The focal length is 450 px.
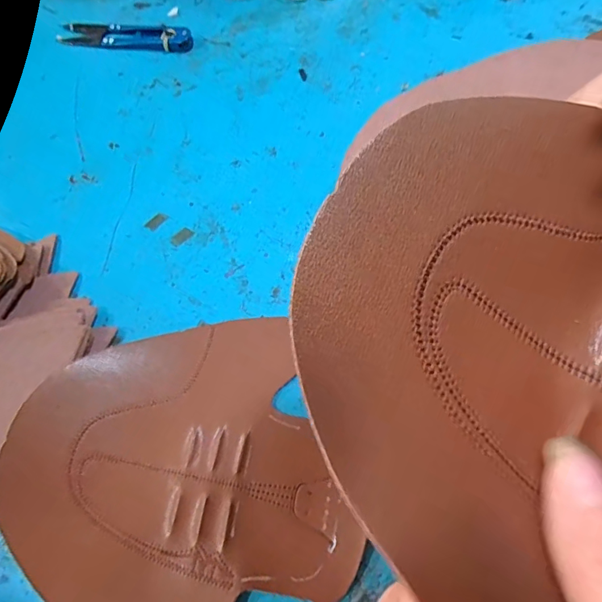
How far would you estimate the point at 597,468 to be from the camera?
0.360 ft

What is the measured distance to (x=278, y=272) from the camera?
0.27 meters

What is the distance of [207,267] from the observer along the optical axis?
10.86 inches

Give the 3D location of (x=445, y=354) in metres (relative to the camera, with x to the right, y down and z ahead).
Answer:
(0.036, 0.013, 0.111)

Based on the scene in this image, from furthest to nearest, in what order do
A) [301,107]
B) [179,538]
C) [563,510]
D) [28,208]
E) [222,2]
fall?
1. [222,2]
2. [301,107]
3. [28,208]
4. [179,538]
5. [563,510]

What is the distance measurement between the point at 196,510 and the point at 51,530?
0.07 meters

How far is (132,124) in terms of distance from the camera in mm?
322

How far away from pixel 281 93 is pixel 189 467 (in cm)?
26.3

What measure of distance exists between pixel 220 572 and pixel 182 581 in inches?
0.72

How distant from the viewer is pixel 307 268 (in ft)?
0.35

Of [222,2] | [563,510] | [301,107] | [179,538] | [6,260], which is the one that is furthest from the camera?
[222,2]

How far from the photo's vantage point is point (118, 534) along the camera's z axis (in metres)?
0.22

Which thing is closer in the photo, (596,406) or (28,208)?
(596,406)

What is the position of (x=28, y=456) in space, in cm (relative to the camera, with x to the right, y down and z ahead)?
(-13.1, 7.5, 21.5)

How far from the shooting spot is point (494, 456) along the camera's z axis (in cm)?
10.9

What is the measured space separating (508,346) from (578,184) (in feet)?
0.17

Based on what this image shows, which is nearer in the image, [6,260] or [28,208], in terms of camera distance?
[6,260]

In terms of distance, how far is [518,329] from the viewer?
11.9 cm

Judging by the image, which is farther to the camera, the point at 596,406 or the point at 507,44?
the point at 507,44

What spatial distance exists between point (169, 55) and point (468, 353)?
1.115ft

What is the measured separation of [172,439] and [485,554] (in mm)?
176

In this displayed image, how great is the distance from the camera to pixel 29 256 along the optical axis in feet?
0.89

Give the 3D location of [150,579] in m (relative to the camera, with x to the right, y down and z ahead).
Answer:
(-0.070, 0.131, 0.209)
